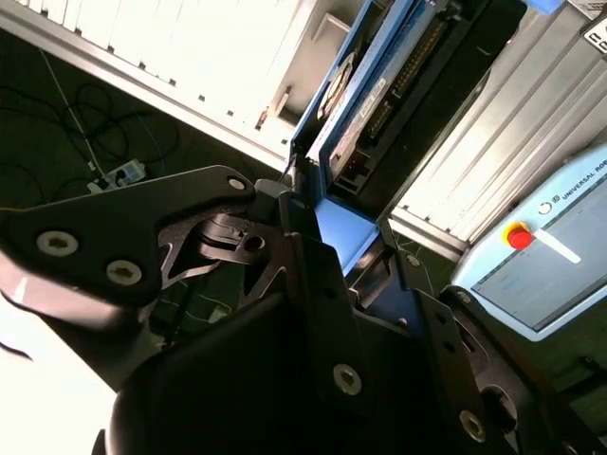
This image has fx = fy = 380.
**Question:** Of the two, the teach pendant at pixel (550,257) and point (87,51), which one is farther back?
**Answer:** The teach pendant at pixel (550,257) lies farther out.

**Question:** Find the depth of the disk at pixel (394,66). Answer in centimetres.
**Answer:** Close to 11.9 centimetres.

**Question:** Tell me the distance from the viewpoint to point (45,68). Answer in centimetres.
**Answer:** 121.2 centimetres from the camera.

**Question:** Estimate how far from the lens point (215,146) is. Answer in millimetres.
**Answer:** Estimated at 1331 millimetres.

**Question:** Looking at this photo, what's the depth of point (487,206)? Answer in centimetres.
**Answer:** Depth: 53.8 centimetres.

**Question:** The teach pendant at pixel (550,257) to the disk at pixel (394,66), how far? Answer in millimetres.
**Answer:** Looks like 543 millimetres.

